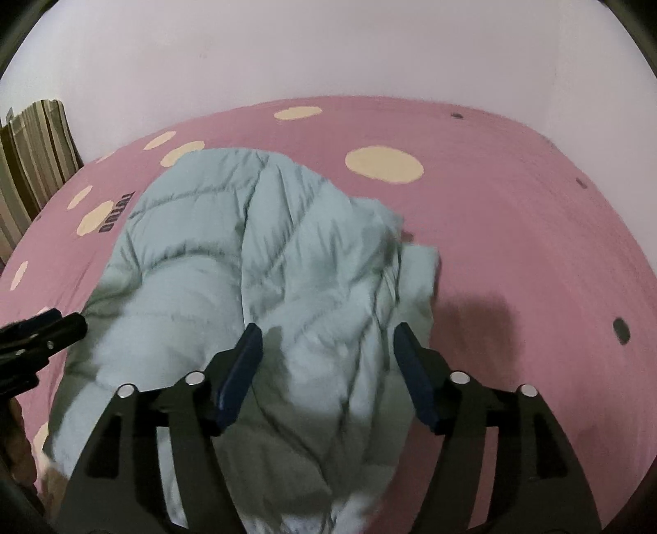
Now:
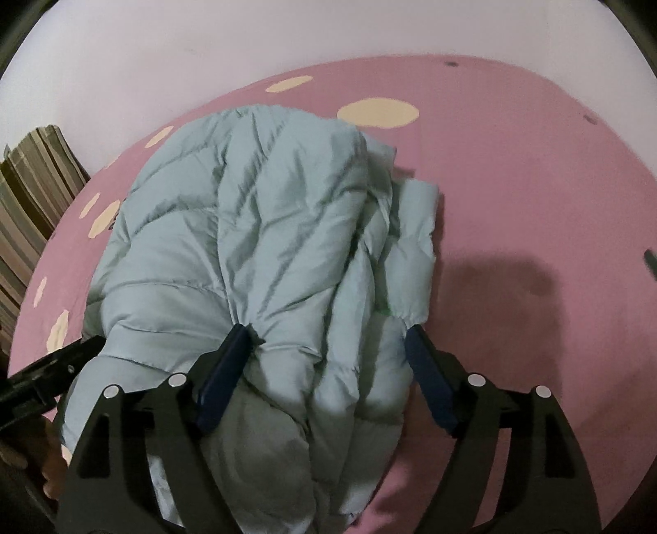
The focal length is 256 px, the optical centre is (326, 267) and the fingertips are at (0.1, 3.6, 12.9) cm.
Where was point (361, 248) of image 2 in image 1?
[374, 321]
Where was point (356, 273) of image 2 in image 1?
[371, 345]
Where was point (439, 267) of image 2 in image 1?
[434, 329]
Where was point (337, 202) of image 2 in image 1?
[361, 284]
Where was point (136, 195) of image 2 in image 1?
[143, 219]
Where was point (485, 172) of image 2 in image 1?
[480, 238]
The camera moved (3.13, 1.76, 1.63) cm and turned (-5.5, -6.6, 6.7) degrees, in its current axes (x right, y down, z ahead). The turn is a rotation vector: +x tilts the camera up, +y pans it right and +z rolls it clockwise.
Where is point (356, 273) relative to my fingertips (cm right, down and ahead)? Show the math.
Match in image 1: (371, 345)
Lens distortion: small
Without the rotation = (371, 345) rotated by (5.5, 6.6, -6.7) degrees = (408, 313)
Disparity in x = 408 - 356 = 52 px
Pixels from centre = 408 - 326 = 82 px
Depth = (focal length × move right - pixels from centre × move ahead) / disparity = (256 × 3.13 - 82 × 1.63) / 52 = (801.28 - 133.66) / 52 = 667.62 / 52 = 12.8 cm
Right of the camera = (x - centre x) × depth / focal length = (356 - 326) × 12.8 / 256 = 1.5 cm
Down from the camera = (y - centre y) × depth / focal length = (273 - 267) × 12.8 / 256 = 0.3 cm
From the fingertips = (right, down, depth) - fingertips = (1.5, 0.3, 12.8) - (0.1, 3.6, 12.9) = (1.4, -3.3, -0.1) cm
Is that point where the fingertips would close? no
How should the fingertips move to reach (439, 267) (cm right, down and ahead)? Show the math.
Match in image 1: (434, 329)
Lens distortion: small
Without the rotation = (434, 329) rotated by (5.5, 6.6, -6.7) degrees = (474, 291)
Disparity in x = 474 - 439 = 35 px
Pixels from centre = 474 - 326 = 148 px
Depth = (focal length × move right - pixels from centre × move ahead) / disparity = (256 × 3.13 - 148 × 1.63) / 35 = (801.28 - 241.24) / 35 = 560.04 / 35 = 16.0 cm
Right of the camera ≈ 7.6 cm
Down from the camera ≈ 0.0 cm
From the fingertips = (right, down, depth) - fingertips = (7.6, 0.0, 16.0) - (0.1, 3.6, 12.9) = (7.5, -3.6, 3.1) cm
Is that point where the fingertips would close? no
